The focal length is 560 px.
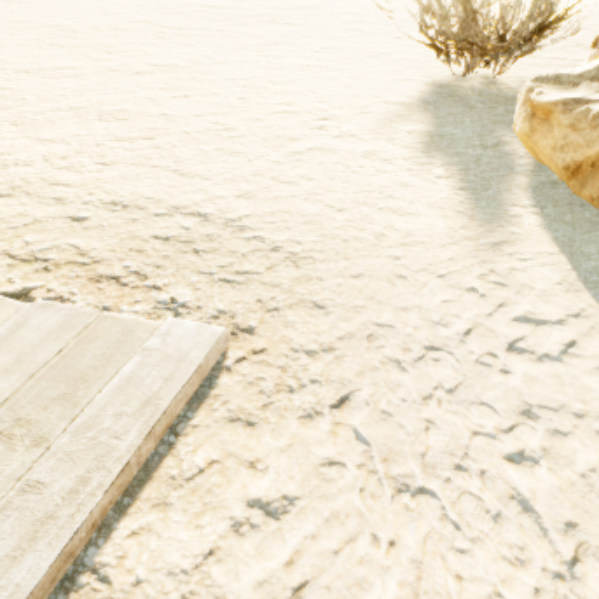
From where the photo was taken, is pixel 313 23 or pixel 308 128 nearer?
pixel 308 128

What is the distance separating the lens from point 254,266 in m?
2.33

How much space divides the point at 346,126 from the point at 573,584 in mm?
3038

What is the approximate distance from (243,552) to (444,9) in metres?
3.93

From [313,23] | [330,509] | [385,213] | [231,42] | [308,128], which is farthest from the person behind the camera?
[313,23]

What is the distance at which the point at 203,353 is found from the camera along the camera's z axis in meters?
1.83

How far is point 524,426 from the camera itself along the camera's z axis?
1.59 metres

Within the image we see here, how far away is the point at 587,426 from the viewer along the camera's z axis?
157cm

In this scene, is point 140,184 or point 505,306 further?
point 140,184

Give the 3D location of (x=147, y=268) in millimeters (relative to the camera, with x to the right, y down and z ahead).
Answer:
(-591, -137, 2348)

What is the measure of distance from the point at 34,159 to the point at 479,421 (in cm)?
283

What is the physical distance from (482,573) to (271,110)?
3.37m

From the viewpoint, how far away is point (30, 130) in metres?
3.67

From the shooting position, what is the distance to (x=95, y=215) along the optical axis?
8.94 ft

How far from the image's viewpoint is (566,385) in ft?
5.59

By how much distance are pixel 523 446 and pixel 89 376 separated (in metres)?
1.28

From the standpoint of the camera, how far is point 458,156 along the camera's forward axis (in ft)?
10.6

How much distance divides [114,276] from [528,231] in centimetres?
180

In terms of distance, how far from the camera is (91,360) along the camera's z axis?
6.10 ft

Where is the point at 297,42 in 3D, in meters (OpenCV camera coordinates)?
(0.00, -2.75, 5.80)

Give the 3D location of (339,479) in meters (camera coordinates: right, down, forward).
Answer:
(0.12, 0.46, 1.50)

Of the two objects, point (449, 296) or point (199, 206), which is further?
point (199, 206)

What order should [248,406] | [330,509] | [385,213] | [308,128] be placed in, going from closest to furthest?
[330,509] < [248,406] < [385,213] < [308,128]
